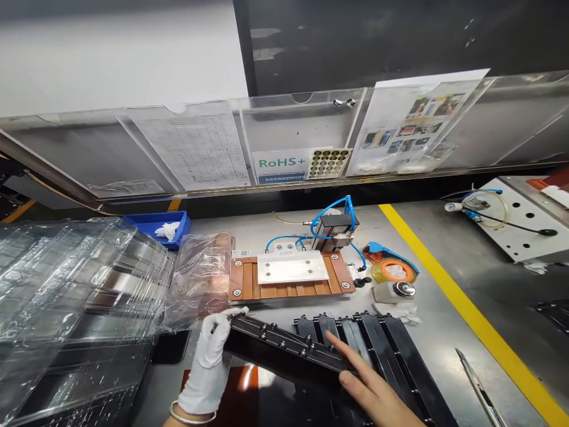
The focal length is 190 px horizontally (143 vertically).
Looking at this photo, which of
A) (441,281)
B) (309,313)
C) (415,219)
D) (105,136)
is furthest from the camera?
(415,219)

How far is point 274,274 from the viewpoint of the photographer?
452mm

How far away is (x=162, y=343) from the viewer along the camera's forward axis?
1.416 feet

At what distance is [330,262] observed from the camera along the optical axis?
0.510m

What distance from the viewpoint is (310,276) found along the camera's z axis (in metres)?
0.453

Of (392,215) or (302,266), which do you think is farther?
(392,215)

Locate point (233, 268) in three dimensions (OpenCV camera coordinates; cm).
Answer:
(-13.8, 19.5, 49.1)

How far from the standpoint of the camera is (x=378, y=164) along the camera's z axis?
56.8cm

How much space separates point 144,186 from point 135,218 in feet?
0.754

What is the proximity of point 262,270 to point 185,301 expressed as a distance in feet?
0.678

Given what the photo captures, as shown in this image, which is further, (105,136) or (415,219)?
(415,219)

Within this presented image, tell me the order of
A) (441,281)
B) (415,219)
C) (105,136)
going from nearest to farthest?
(105,136) < (441,281) < (415,219)

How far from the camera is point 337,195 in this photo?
7.059 feet

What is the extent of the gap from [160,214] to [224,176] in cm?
34.2

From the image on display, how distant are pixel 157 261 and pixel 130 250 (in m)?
0.091

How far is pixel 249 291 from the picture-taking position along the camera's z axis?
0.454m

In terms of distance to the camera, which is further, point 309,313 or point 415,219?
point 415,219

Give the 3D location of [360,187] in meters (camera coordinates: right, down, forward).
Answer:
(0.771, -0.356, 1.989)

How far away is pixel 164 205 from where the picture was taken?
6.279 feet

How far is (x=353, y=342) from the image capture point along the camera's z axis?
397 mm

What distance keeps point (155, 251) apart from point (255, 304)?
0.334 meters

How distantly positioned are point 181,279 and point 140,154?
46.0 centimetres

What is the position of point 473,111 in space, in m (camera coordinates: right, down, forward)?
(0.647, -0.465, 0.697)
